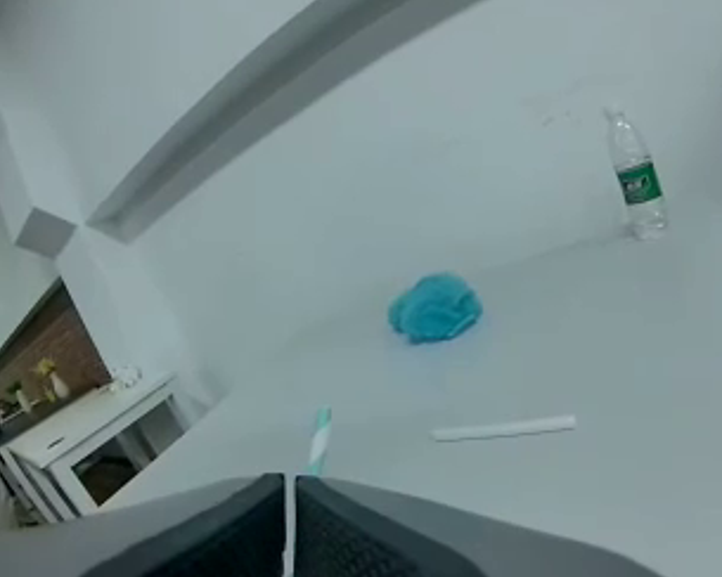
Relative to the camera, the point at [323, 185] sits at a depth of 1004 mm.
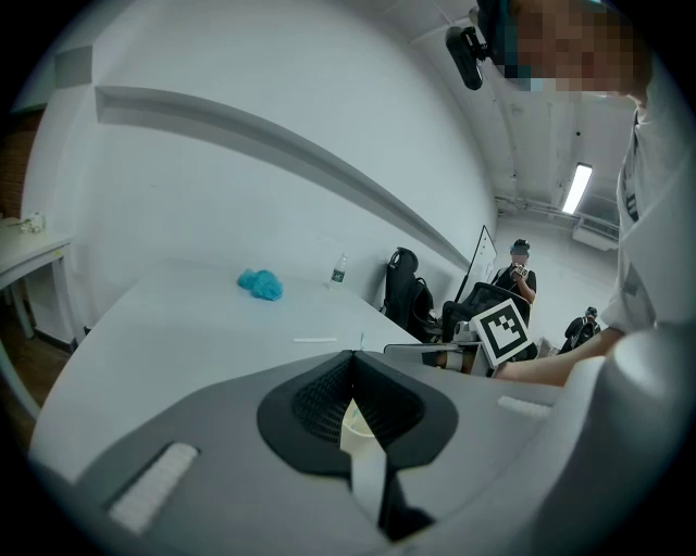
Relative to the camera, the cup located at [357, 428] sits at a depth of 219 mm.
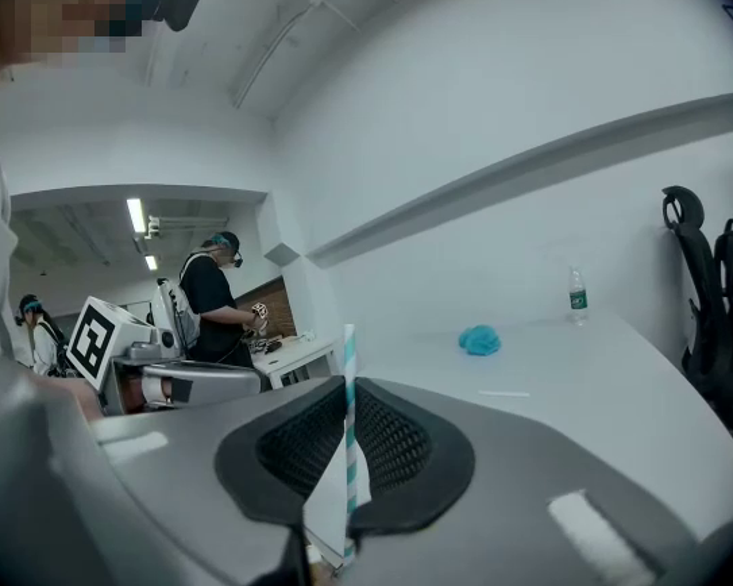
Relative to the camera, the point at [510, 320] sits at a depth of 952 mm.
